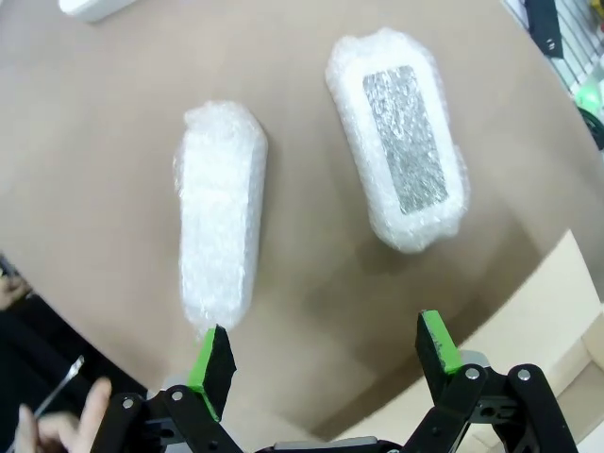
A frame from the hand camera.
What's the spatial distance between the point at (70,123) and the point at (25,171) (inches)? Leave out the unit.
3.4

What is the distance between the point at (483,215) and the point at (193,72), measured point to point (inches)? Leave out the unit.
12.1

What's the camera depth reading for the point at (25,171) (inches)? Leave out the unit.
11.5

